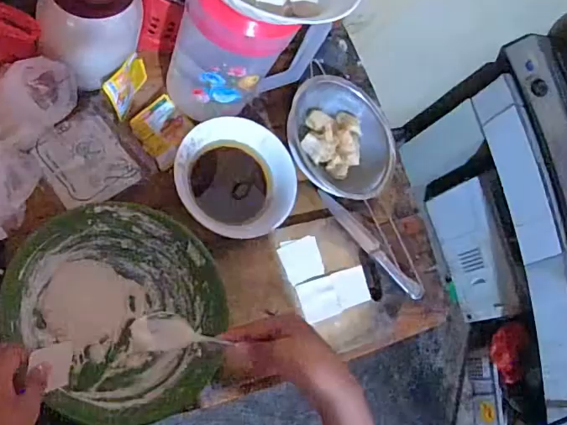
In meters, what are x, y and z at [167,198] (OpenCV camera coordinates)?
(-0.149, -0.018, 0.650)

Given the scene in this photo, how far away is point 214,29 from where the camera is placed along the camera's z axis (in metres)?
0.526

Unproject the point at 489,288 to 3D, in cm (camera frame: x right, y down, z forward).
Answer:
(68.5, 23.5, 157.2)

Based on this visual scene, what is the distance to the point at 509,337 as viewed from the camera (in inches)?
60.88

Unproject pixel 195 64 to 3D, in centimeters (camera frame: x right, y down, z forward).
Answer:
(-9.8, -17.2, 58.1)

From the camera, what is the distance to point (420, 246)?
2.548ft

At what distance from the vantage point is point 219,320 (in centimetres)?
56.9

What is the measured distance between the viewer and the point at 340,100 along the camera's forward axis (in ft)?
2.361

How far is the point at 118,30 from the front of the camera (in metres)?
0.568

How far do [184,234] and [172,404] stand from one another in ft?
0.627

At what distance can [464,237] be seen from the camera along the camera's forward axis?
5.361 feet

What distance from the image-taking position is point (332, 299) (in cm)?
67.1

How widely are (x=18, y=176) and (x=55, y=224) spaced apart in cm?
7.5

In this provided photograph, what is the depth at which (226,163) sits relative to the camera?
0.948 metres
